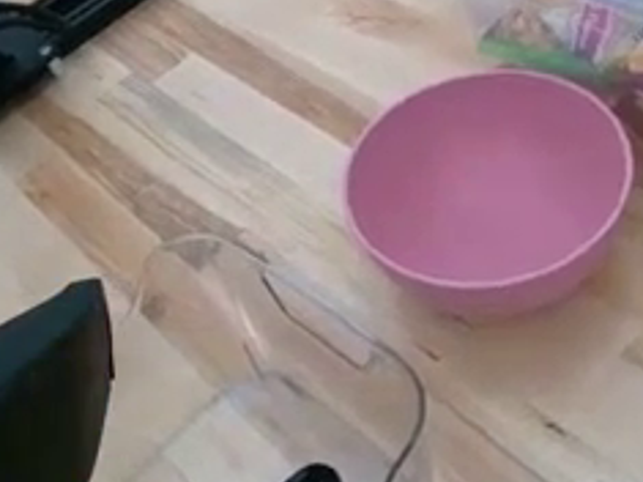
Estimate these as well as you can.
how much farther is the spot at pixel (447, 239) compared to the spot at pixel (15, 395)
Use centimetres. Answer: 43.3cm
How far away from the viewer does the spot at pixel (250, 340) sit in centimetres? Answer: 52.4cm
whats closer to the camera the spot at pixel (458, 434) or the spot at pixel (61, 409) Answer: the spot at pixel (61, 409)
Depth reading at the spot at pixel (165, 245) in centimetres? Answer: 58.9cm
